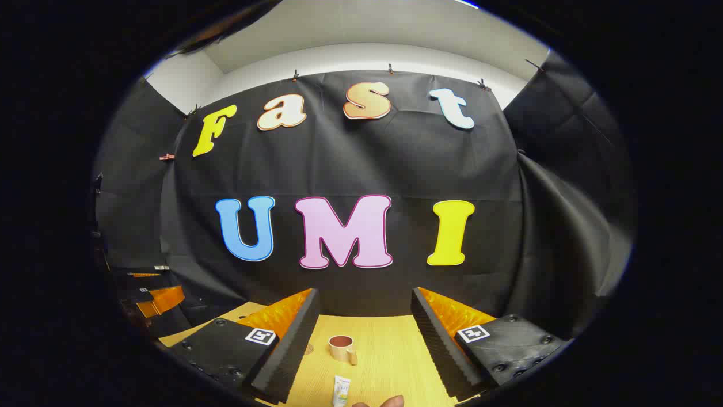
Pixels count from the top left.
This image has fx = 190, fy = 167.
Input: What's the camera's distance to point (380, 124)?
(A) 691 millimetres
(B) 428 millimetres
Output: (A)
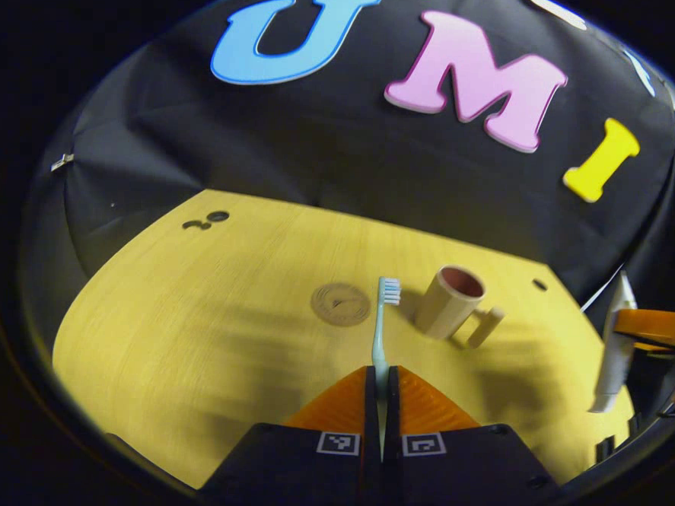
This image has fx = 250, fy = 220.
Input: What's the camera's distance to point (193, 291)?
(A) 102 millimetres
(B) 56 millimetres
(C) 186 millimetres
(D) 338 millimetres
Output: (D)
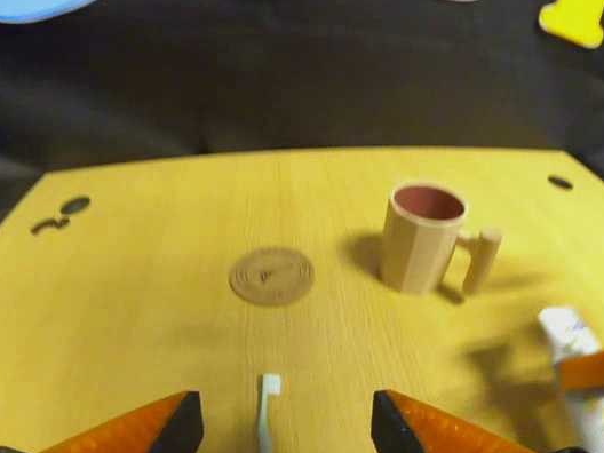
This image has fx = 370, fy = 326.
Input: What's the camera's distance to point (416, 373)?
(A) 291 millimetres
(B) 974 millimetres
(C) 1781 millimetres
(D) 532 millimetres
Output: (A)
